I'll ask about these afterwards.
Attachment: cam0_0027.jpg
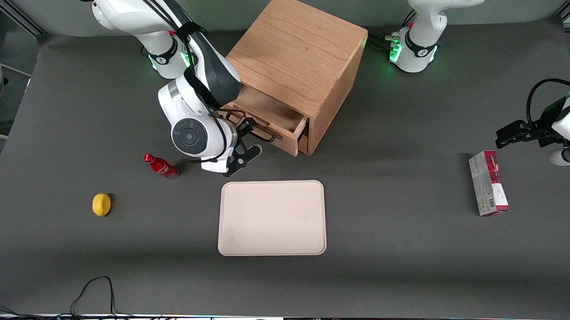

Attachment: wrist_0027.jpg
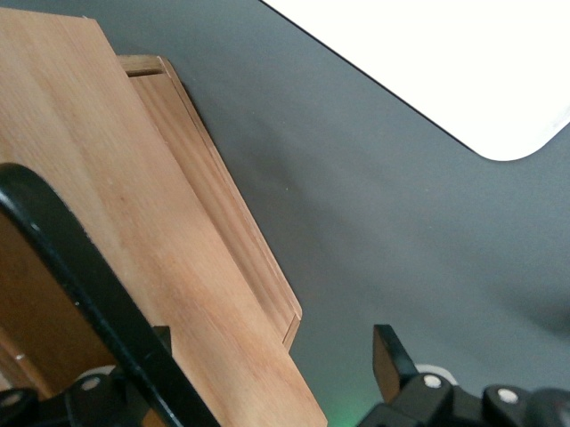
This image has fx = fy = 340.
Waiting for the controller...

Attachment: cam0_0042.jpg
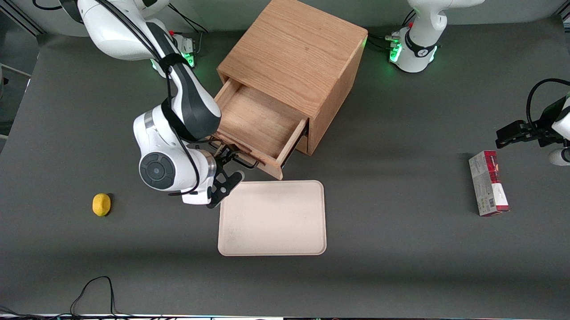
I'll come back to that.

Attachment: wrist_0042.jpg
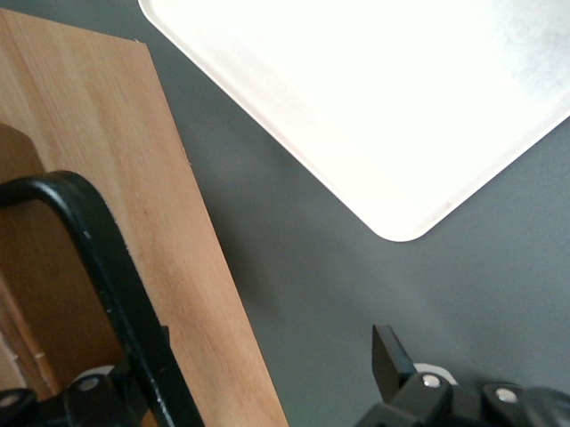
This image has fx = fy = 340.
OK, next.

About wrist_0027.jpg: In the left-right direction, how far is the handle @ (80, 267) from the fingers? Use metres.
left by 0.047
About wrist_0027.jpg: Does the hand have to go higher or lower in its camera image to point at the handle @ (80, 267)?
up
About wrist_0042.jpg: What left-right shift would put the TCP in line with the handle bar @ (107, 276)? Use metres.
left by 0.042
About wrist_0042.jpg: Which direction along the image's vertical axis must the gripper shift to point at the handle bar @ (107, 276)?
up
